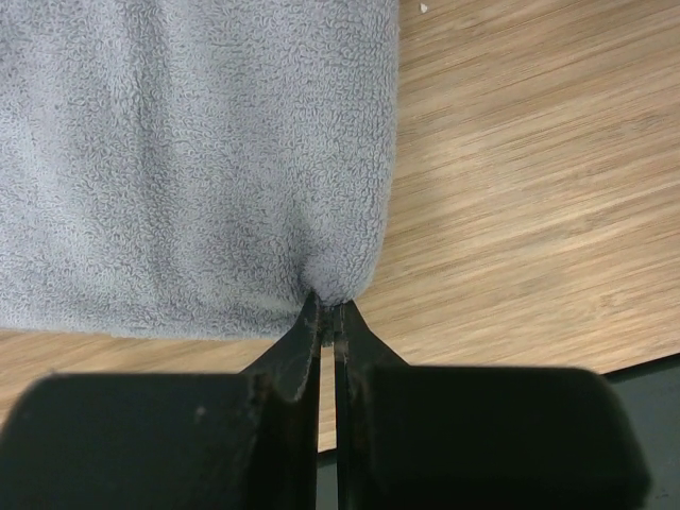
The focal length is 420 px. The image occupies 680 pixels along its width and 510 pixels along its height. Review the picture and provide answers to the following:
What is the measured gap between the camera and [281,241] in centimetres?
13.5

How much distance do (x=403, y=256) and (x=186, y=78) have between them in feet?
0.29

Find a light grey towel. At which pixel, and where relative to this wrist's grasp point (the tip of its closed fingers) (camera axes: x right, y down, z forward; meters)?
(191, 159), offset (-0.043, -0.048, -0.021)

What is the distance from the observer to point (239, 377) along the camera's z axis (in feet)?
0.11

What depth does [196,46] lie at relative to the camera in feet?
0.39

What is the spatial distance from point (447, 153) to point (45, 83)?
0.13 metres

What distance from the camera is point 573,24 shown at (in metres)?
0.13

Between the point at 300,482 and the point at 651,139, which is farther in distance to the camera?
the point at 651,139

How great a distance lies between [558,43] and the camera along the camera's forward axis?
0.420ft

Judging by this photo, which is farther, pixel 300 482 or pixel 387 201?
pixel 387 201

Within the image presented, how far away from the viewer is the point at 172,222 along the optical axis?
0.441ft

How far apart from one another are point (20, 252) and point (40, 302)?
0.02 metres

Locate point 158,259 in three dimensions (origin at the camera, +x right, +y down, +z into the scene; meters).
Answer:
(-0.060, 0.001, 0.138)

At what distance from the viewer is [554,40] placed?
12.8 centimetres

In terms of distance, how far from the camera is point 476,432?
0.103ft

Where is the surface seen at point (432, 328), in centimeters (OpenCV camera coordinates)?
(3.5, 2.7, 15.9)

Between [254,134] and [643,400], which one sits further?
[643,400]

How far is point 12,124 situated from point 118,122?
0.115 ft
